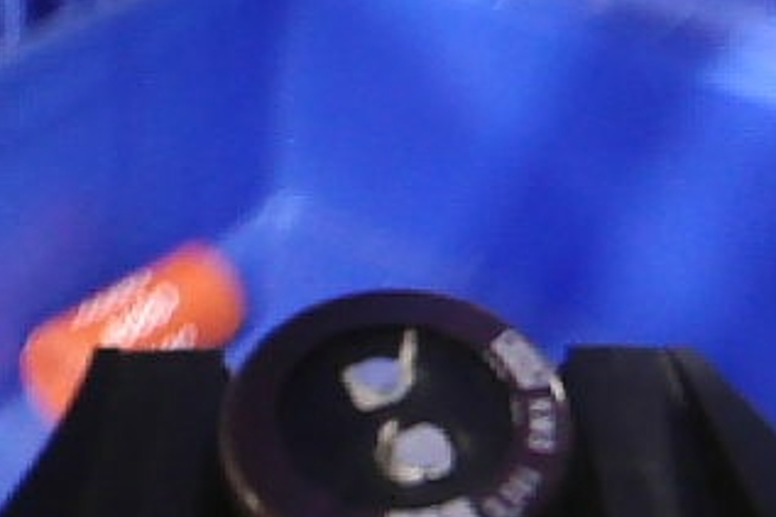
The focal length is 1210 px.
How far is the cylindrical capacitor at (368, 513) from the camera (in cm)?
8.6
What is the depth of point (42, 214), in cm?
44.9
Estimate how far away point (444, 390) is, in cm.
9.9
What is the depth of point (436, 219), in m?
0.591
